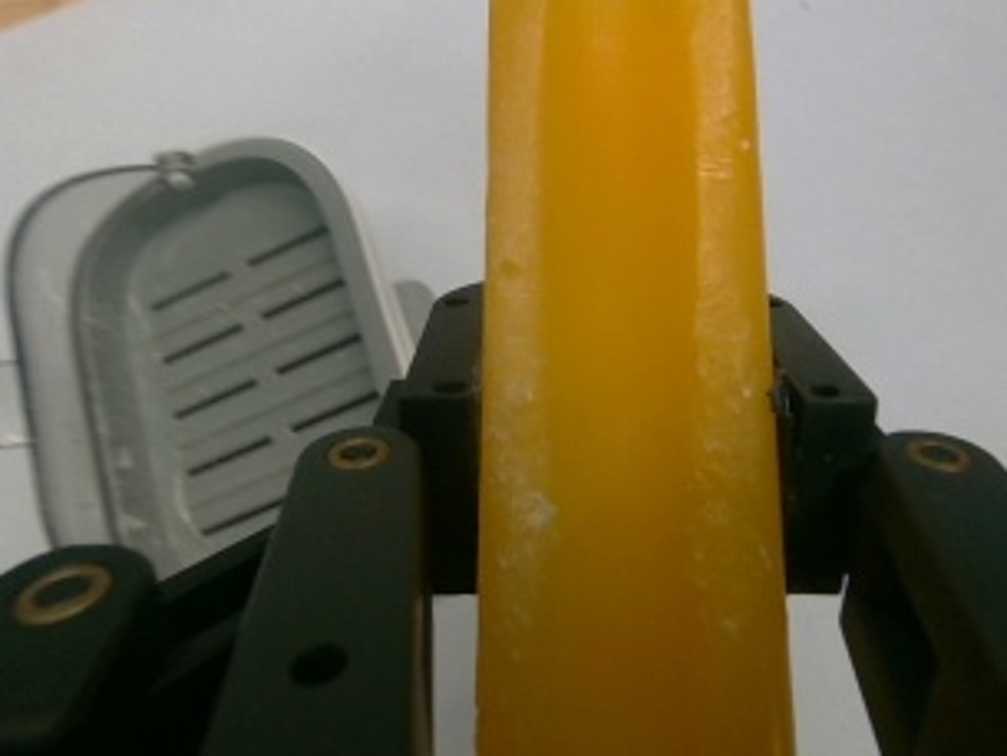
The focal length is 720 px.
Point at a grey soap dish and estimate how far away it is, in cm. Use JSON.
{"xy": [212, 335], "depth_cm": 19.4}
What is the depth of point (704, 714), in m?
0.072
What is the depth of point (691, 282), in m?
0.081
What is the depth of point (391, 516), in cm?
6.6
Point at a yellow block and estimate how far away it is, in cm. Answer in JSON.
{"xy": [632, 566], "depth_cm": 7.5}
